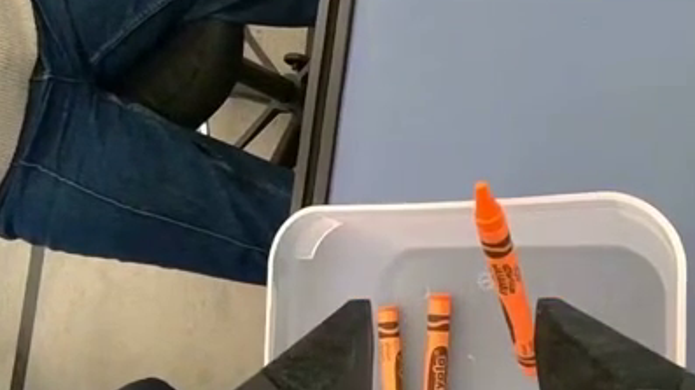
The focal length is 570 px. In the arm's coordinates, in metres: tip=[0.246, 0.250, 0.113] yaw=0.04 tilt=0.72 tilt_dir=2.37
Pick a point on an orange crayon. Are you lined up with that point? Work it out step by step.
Orange crayon: pixel (494, 231)
Where the gripper would land if lowered straight down: (591, 318)
Error right in the picture ≈ -0.008 m
Error up in the picture ≈ 0.023 m
Picture right, in the arm's axes = (cos(yaw), sin(yaw)) = (cos(0.04), sin(0.04)) = (0.999, 0.040)
Picture up, in the arm's axes = (-sin(yaw), cos(yaw)) = (-0.040, 0.999)
Move = error right · picture right + error up · picture up = -0.008 · (0.999, 0.040) + 0.023 · (-0.040, 0.999) = (-0.009, 0.023) m
Goal = tip + move = (0.246, 0.250) + (-0.009, 0.023) = (0.237, 0.273) m
Distance to move = √((-0.009)² + 0.023²) = 0.025 m
Lined up (within 0.02 m)? 0.025 ≥ 0.02, so no
